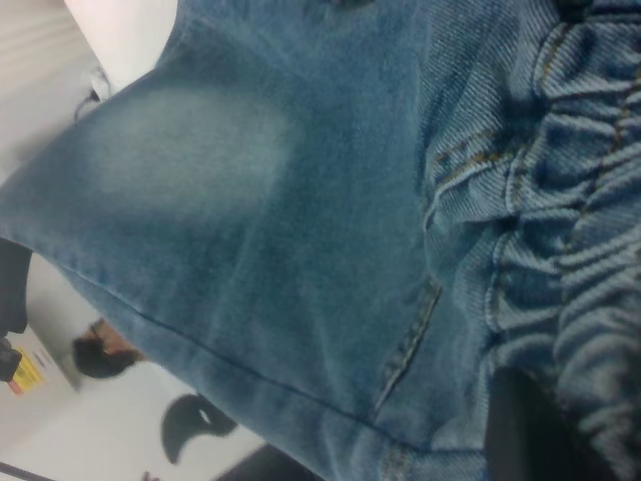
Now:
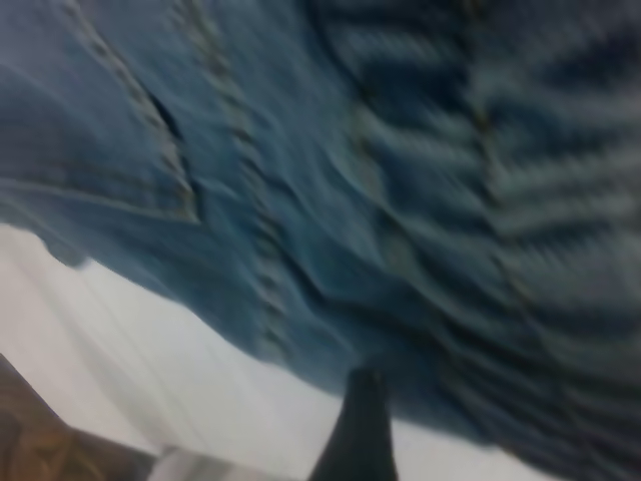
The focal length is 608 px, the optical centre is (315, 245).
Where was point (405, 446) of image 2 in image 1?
on the gripper
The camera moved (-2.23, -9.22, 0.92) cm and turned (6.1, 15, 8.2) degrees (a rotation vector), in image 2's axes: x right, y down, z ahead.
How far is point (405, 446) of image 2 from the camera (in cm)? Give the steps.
In image 1: it moves with the camera, so can't triangulate
Depth ≈ 9.4 cm
